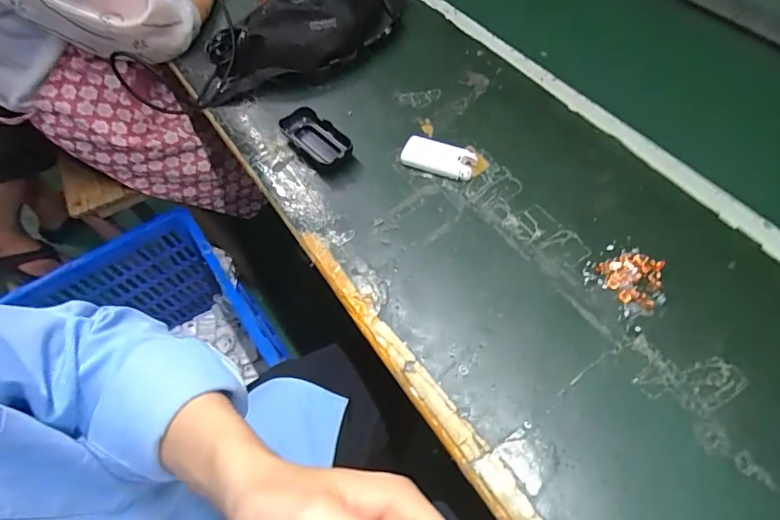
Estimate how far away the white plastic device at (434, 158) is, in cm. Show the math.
Edges: (402, 149), (475, 169)
Physical span ≈ 9.9 cm
Span in the image = √((475 - 402)² + (169 - 149)²) = 76 px
Focal length ≈ 460 px
Depth = focal length · physical span / span in the image = 460 · 9.9 / 76 = 59.9 cm
